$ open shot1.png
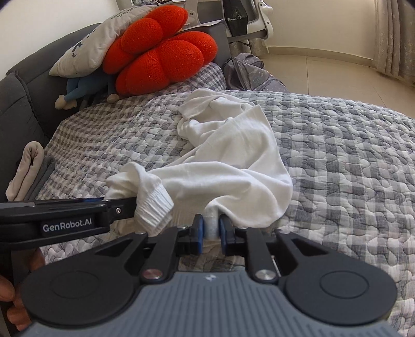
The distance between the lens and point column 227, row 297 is 0.046 m.
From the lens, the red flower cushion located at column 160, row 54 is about 0.450 m away.
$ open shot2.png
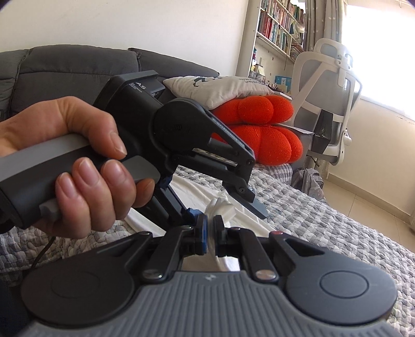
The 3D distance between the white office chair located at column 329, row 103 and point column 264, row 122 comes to 0.604 m.
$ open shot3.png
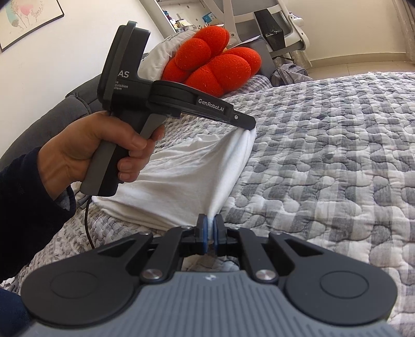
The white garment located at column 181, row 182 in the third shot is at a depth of 0.229 m.
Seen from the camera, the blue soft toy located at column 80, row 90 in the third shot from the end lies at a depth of 0.550 m.
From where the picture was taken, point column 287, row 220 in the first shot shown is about 0.166 m away.
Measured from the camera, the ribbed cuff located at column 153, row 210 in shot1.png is 0.146 m away.
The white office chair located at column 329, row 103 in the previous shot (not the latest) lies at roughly 0.932 m from the camera.
